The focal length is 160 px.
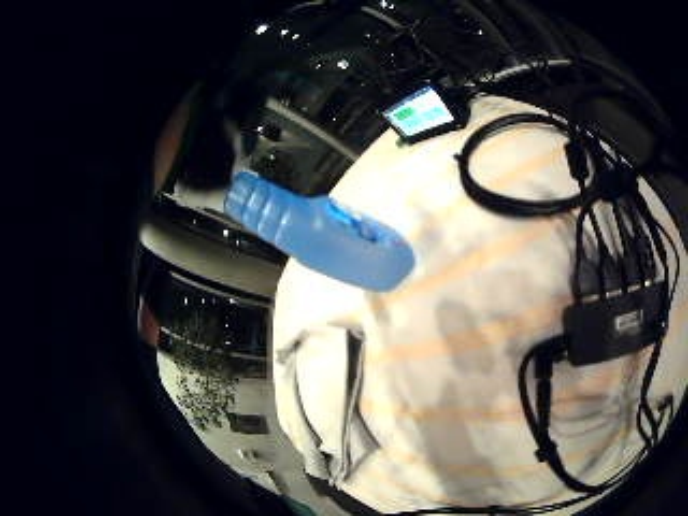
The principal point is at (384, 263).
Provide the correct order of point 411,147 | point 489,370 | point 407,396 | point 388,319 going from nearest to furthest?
point 489,370 → point 407,396 → point 388,319 → point 411,147

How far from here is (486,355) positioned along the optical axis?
10.1cm

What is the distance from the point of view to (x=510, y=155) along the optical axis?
0.403ft

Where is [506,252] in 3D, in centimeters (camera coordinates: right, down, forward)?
(10.0, -0.9, 11.4)

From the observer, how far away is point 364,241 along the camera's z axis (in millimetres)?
135

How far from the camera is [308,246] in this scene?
0.377 feet

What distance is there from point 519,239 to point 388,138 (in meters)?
0.441

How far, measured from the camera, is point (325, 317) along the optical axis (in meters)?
0.295

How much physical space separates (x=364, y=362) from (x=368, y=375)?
1.8cm

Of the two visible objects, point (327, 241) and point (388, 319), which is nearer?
point (327, 241)

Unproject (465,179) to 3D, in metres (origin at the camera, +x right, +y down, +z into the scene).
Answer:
(0.087, -0.091, 0.152)

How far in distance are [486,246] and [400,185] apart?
0.181 meters

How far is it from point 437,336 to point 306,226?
0.470 ft

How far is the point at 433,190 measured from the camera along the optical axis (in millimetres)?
198

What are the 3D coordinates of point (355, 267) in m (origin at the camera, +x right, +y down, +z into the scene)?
(-0.025, 0.003, 0.141)

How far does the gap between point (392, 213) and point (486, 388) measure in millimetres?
242

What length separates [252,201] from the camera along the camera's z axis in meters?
0.092

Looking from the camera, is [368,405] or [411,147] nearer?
[368,405]

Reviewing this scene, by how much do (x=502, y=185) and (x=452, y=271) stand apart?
0.332 ft

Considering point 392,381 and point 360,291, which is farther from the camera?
point 360,291

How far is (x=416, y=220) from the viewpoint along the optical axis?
0.203 meters

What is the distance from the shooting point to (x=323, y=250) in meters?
0.121

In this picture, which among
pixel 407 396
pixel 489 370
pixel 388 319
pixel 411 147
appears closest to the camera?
pixel 489 370
